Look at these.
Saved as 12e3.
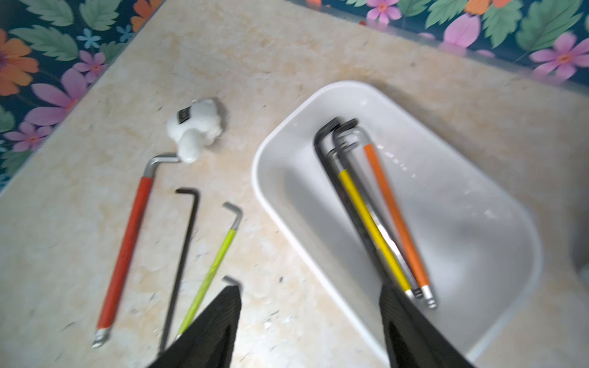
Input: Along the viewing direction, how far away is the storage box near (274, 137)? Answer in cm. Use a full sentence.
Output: The distance from the camera to the storage box near (274, 137) comes out to 22.2 cm.
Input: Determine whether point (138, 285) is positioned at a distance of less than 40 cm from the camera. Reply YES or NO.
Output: YES.
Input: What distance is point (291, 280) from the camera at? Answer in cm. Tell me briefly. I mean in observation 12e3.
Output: The camera sees point (291, 280) at a depth of 24.0 cm.
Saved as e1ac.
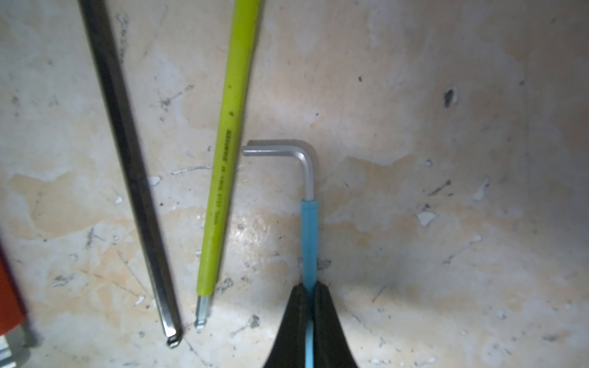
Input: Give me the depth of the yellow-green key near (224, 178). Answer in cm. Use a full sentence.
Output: The z-distance from the camera to the yellow-green key near (224, 178) is 7.7 cm.
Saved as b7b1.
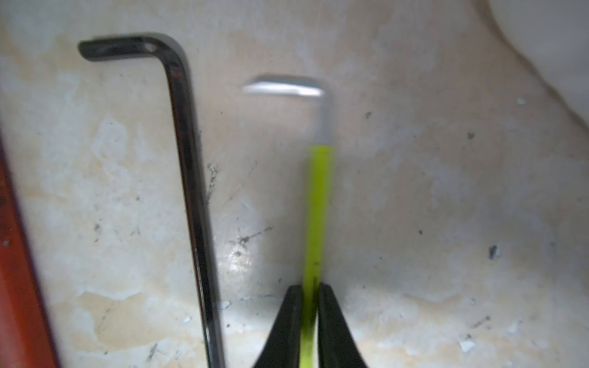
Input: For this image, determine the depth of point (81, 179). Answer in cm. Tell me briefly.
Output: The range from the camera to point (81, 179) is 8.2 cm.
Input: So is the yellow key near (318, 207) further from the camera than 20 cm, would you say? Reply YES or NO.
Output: NO.
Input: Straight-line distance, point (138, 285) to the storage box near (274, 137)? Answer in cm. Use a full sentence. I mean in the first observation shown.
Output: The direct distance between point (138, 285) and the storage box near (274, 137) works out to 25.2 cm.
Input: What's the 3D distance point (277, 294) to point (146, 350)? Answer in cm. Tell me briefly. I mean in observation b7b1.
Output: Between point (277, 294) and point (146, 350), the distance is 6.6 cm.
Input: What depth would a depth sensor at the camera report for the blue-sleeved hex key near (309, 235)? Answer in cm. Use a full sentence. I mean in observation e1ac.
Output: Measured from the camera, the blue-sleeved hex key near (309, 235) is 8.0 cm away.
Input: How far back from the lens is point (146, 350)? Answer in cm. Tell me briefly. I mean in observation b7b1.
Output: Looking through the camera, point (146, 350) is about 9.5 cm away.
